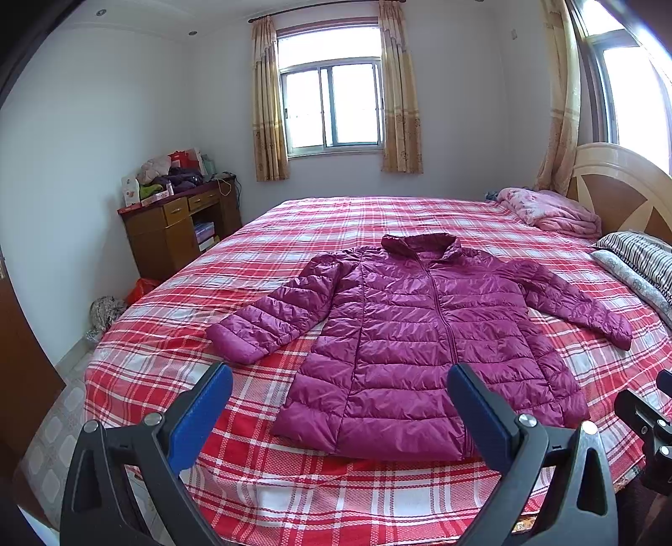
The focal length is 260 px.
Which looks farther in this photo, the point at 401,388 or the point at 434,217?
the point at 434,217

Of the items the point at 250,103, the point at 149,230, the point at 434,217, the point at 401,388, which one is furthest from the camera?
the point at 250,103

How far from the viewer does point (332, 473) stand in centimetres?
24.7

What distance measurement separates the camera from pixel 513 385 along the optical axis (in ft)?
0.949

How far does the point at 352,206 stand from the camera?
1.344m

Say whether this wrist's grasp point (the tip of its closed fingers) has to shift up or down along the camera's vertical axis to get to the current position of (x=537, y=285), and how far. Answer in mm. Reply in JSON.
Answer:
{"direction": "up", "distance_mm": 43}

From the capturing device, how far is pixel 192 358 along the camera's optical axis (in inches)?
15.44

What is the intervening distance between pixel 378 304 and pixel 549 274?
0.462 metres

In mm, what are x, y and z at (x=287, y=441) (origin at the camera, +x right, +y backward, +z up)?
(-63, -283, -190)

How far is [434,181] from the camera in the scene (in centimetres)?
209.1

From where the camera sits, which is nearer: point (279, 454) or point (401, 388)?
point (279, 454)

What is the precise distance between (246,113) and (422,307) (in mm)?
2597

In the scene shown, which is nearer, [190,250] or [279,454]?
[279,454]

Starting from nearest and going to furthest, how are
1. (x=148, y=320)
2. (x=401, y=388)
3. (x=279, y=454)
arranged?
1. (x=279, y=454)
2. (x=401, y=388)
3. (x=148, y=320)

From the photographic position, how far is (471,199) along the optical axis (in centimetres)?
207.9

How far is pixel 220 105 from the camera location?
200.8 centimetres

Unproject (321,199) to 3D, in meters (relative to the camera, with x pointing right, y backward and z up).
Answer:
(-0.104, -1.583, 0.564)

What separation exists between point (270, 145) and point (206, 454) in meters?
2.501

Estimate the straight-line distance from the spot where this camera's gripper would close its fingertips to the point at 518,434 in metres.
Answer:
0.093

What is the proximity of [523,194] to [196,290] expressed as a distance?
1.536 m

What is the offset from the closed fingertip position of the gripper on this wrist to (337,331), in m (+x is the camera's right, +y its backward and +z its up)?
(-0.001, -0.297, -0.035)

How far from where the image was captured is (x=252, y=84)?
5.987ft

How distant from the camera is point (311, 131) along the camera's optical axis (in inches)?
85.92

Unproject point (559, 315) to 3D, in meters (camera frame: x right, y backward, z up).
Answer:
(0.472, -0.409, -0.056)

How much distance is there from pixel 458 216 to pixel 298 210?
0.802m

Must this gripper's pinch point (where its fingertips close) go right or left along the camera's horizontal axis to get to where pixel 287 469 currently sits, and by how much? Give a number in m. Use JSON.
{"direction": "left", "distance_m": 0.061}

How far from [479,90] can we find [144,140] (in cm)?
302.9
